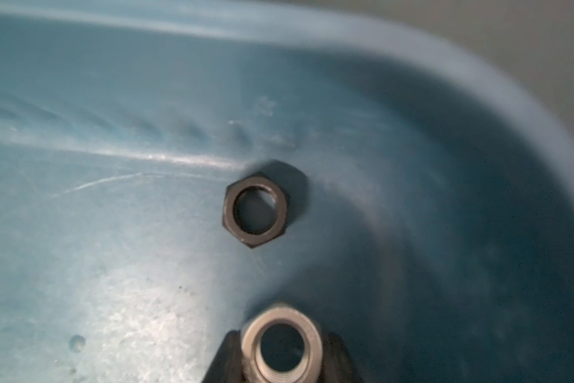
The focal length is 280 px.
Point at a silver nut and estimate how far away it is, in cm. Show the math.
Position in the image: (257, 372)
Opposite edges: (243, 358), (323, 352)
Apparent size = sqrt((323 - 243)^2 + (358 - 352)^2) = 80 px
True size: about 2.1 cm
Depth = focal length * true size / apparent size = 280 * 2.1 / 80 = 7.3 cm
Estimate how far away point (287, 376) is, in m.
0.073
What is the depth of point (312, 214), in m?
0.102
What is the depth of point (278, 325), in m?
0.090
